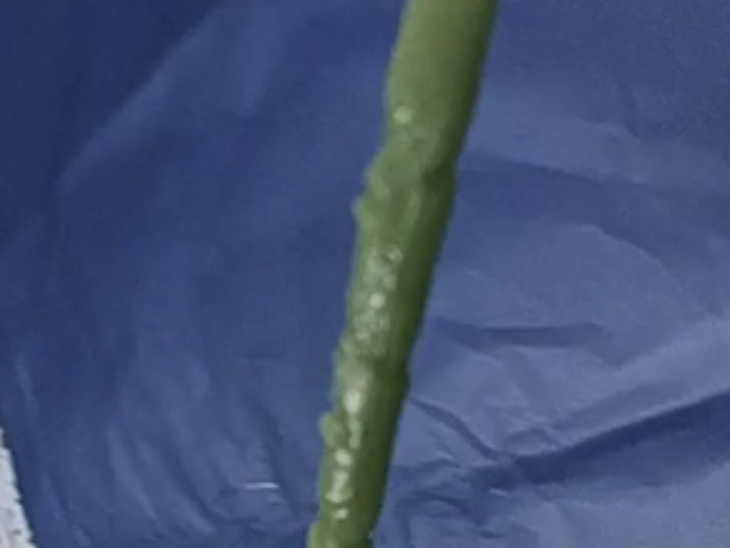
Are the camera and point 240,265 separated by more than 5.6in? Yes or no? yes
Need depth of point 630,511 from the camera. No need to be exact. Looks like 6in.
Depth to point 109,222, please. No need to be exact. The camera is 10in from point 109,222.
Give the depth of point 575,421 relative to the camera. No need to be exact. About 6in from the camera.
